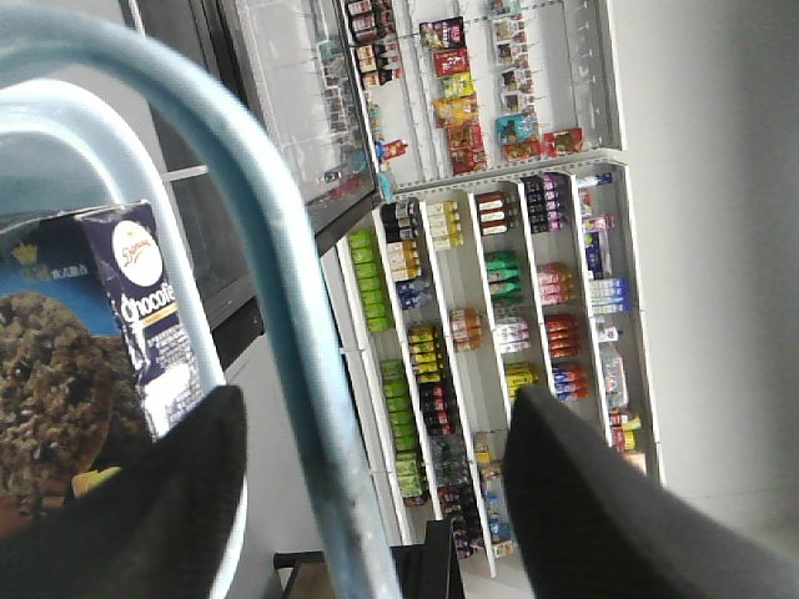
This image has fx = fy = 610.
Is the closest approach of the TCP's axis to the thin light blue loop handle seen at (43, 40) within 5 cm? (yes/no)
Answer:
No.
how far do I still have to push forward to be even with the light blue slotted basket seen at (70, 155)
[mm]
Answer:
138
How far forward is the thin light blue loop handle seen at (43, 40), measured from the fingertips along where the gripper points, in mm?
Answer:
33
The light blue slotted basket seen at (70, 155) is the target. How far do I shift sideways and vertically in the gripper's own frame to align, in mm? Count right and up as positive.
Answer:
(-118, 26)
